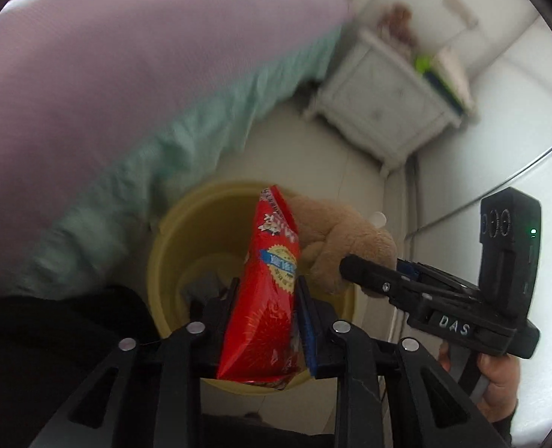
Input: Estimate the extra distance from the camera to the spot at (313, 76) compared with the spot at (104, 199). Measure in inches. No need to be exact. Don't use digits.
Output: twenty-one inches
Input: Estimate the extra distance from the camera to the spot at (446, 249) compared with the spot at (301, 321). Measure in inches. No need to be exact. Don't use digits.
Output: eighteen inches
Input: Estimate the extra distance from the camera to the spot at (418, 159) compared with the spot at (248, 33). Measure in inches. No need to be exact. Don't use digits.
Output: twenty-six inches
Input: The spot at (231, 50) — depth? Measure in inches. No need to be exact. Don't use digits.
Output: eight inches
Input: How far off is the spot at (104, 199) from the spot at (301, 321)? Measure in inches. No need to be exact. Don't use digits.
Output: nine inches
